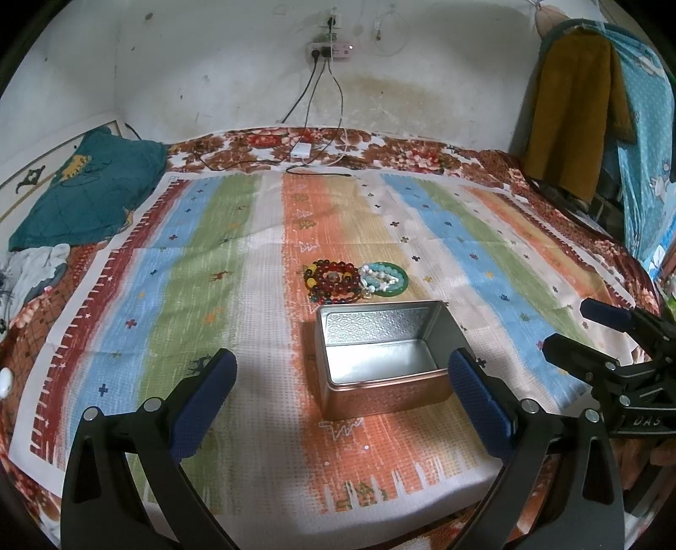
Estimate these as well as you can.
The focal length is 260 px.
> Give a pixel on any beads, and its distance along the optical axis in inches. It may not be in the frame, in which case answer 'skip'.
(355, 281), 15.0 in
> Tell me how far into the scene point (268, 104) sits, measured from the camera. Reply in plain English.
Depth: 34.3 in.
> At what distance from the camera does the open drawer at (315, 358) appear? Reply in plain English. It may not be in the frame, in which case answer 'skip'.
skip
> The rectangular embossed metal tin — depth? Reply in plain English. It may not be in the frame, in which case answer 'skip'.
11.2 in or so.
> Give the pixel coordinates of a bed. It may not be in the frame, in which case answer 'skip'.
(486, 262)
> Give a pixel on a big woven striped cloth, and its distance along the optical axis in inches. It may not be in the frame, in which case answer 'skip'.
(237, 271), 14.8 in
